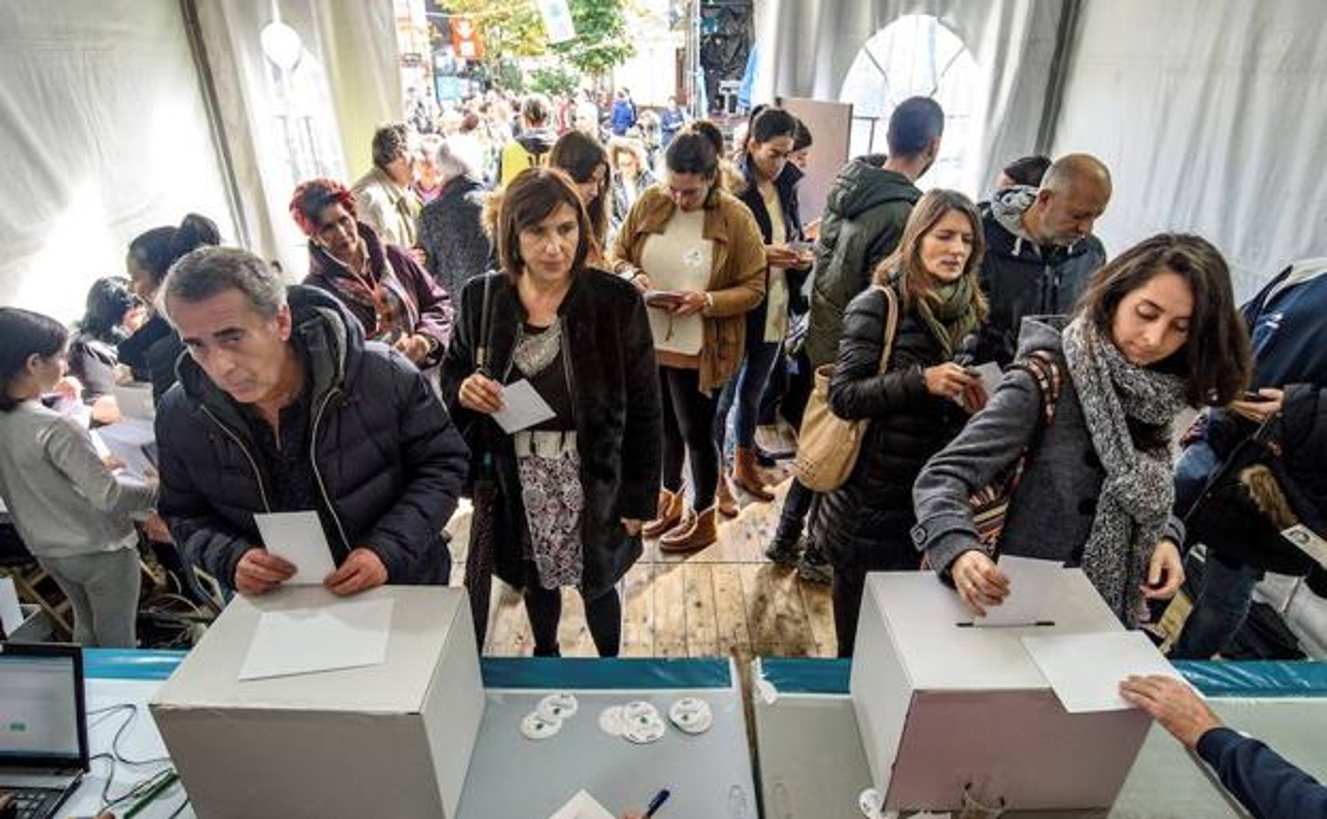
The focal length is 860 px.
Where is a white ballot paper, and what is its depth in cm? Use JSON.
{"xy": [1096, 666], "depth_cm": 116.3}
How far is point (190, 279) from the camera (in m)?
1.26
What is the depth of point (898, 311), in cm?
177.9
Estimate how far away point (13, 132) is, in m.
2.67
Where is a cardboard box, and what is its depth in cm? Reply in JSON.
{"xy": [979, 705], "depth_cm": 113.7}
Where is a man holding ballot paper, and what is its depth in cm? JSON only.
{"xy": [298, 435], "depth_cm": 141.6}
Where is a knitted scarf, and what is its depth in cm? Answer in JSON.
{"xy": [1123, 462], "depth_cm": 134.5}
